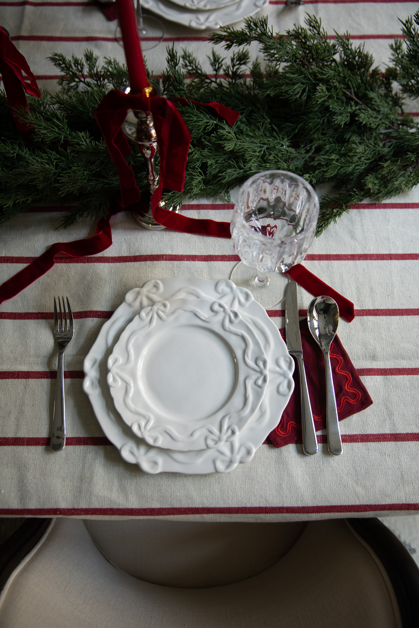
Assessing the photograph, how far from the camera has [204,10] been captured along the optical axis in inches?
32.7

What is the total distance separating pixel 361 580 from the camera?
0.54m

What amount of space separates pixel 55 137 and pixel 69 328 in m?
0.32

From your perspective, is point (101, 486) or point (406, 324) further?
point (406, 324)

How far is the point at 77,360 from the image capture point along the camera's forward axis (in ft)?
1.92

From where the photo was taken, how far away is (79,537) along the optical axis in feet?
2.27

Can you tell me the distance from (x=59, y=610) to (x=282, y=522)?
39cm

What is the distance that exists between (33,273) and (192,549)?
1.87 feet

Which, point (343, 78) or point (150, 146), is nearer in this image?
point (150, 146)

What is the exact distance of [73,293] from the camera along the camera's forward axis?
0.63 meters

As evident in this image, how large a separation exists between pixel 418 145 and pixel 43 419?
791 millimetres

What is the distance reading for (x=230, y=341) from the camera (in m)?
0.56

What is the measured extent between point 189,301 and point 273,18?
0.74 meters

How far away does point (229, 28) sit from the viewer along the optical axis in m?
0.78

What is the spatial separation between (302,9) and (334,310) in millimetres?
758

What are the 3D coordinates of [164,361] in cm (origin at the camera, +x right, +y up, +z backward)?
(-7, -7, -55)

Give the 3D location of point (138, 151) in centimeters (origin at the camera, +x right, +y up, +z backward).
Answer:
(-13, 30, -69)

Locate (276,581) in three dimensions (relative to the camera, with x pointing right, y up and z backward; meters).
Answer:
(0.12, -0.46, -0.65)

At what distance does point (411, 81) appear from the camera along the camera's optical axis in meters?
0.73

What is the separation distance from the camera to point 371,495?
0.52 meters

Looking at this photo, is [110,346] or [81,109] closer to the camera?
[110,346]
